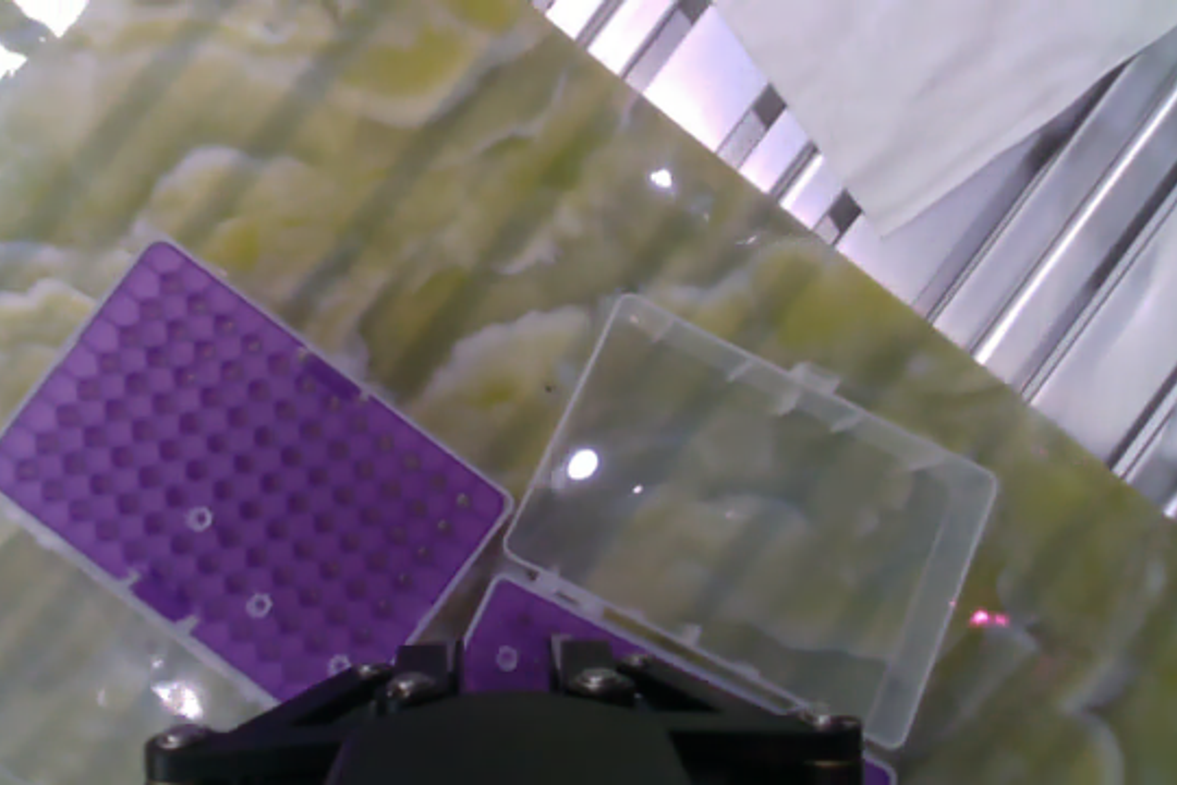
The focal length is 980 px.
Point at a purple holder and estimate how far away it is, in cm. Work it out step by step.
Pixel: (203, 459)
Edges: (66, 354), (423, 622)
Span in pixels = √((423 - 66)² + (622 - 354)²) = 446 px
Physical span ≈ 12.1 cm
Depth = focal length × physical span / span in pixels = 980 × 12.1 / 446 = 26.6 cm
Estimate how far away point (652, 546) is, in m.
0.314
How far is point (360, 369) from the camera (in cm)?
31.4
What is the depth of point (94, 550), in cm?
26.5
